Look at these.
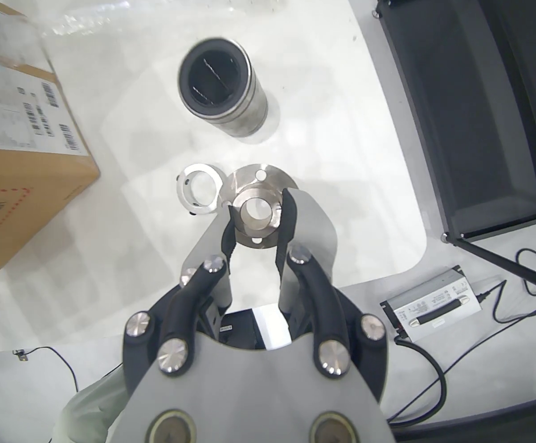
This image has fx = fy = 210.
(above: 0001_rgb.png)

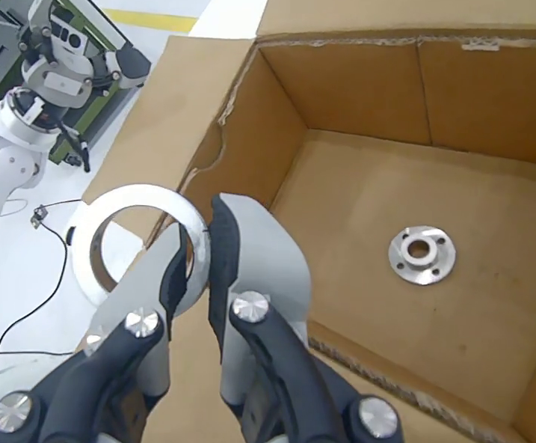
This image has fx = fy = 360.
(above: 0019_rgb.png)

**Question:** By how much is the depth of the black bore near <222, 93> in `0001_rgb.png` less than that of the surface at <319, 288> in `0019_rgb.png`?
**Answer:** 0.224m

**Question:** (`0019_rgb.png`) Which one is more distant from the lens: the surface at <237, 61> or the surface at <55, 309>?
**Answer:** The surface at <55, 309>

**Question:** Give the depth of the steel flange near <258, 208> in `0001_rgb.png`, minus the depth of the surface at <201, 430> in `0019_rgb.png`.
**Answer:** -0.096m

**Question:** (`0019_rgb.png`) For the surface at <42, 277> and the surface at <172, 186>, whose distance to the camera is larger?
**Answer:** The surface at <42, 277>

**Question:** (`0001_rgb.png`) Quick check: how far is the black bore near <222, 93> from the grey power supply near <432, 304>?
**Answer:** 0.879m

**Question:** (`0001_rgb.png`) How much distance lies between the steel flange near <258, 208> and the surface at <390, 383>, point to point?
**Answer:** 1.097m

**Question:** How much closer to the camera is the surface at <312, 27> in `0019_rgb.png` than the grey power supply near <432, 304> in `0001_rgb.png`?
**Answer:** 0.382m

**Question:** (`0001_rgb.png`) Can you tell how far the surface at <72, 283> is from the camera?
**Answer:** 0.278m

